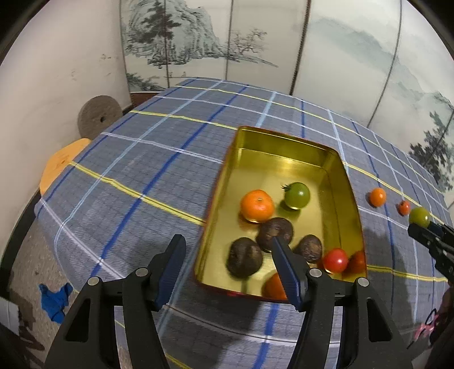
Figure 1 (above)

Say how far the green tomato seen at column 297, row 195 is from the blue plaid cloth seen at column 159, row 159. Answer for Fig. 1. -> Estimated: 222 millimetres.
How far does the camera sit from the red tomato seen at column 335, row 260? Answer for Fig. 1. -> I'd say 158 millimetres.
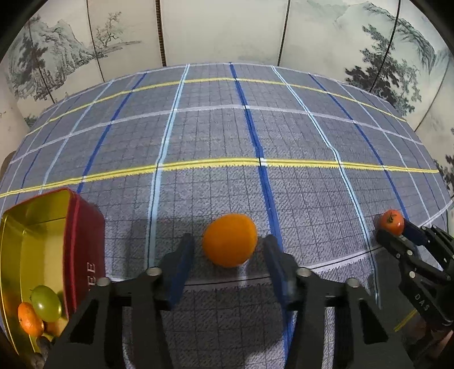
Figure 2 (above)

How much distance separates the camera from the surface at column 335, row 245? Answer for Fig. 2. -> It's roughly 129 millimetres from the lens.
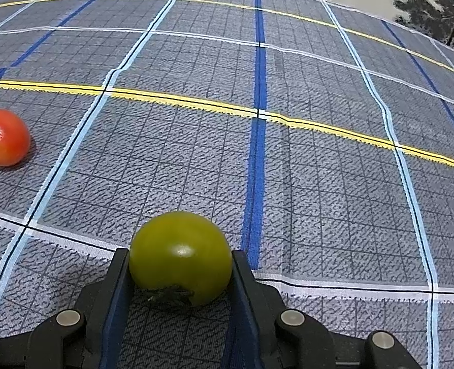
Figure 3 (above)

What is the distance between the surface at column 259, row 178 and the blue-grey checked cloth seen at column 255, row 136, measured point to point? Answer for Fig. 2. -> My estimate is 62 millimetres.
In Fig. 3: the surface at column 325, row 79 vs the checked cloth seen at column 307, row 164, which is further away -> That would be the surface at column 325, row 79.
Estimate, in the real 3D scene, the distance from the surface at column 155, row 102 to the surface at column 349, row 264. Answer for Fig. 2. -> My estimate is 330 millimetres.
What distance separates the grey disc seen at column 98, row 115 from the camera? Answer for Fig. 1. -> That's 1061 millimetres.
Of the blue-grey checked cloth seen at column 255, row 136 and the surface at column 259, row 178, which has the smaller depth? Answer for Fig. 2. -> The surface at column 259, row 178.
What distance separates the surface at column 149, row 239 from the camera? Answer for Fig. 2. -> Depth: 129 millimetres.
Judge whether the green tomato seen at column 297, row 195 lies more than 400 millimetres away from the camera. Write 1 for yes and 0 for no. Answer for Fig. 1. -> 0
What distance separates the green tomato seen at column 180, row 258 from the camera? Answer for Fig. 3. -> Approximately 96 millimetres.
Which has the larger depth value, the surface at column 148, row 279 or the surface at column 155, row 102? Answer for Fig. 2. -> I'd go with the surface at column 155, row 102.
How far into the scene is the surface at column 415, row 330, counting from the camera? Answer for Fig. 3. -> It's 120 millimetres away.
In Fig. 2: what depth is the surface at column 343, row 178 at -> The camera is 172 millimetres from the surface at column 343, row 178.
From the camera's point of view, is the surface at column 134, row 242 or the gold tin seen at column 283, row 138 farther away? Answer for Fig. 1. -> That's the gold tin seen at column 283, row 138.
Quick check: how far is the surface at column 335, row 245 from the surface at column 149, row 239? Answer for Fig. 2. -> Roughly 162 millimetres.
